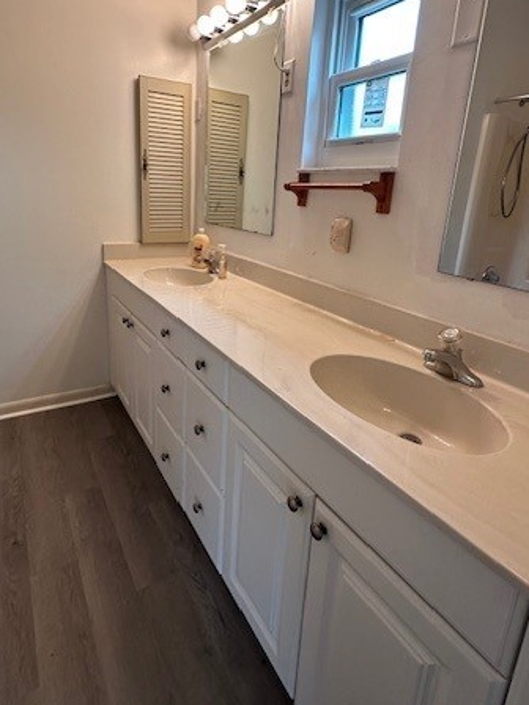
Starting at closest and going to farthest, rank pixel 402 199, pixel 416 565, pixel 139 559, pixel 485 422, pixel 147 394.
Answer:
pixel 416 565 → pixel 485 422 → pixel 402 199 → pixel 139 559 → pixel 147 394

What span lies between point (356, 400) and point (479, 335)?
34cm

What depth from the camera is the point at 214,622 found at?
1267 millimetres

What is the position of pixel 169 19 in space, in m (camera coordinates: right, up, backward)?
(-0.48, 1.68, -1.77)

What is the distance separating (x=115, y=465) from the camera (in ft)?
6.03

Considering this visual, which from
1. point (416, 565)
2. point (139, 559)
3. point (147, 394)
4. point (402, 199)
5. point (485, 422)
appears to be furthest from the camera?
point (147, 394)

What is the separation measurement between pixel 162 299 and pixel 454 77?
110cm

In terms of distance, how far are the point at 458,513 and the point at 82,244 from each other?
1996mm

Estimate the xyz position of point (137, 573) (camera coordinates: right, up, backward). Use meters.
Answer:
(-0.41, -0.69, -1.38)

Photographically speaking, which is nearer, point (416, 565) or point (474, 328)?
point (416, 565)

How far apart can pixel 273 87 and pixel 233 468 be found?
1403 millimetres

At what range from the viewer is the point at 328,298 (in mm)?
1390

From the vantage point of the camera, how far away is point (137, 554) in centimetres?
144

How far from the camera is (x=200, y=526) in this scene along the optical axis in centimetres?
139

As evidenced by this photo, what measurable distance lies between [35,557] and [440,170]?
171 cm

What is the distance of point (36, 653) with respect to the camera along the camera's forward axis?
114 centimetres

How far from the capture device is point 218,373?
111cm

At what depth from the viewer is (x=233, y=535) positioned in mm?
1180

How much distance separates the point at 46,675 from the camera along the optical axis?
1101 mm

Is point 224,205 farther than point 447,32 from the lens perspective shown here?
Yes

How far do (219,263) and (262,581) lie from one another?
4.10ft

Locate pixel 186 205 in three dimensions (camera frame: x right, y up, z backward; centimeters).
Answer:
(-44, 84, -215)
